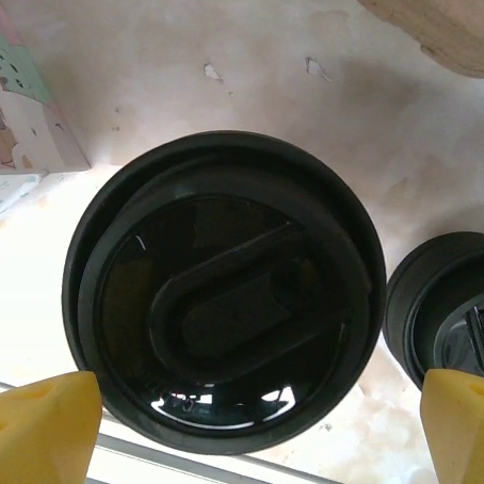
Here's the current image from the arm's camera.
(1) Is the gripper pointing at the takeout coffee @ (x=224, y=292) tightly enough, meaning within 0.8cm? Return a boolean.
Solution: False
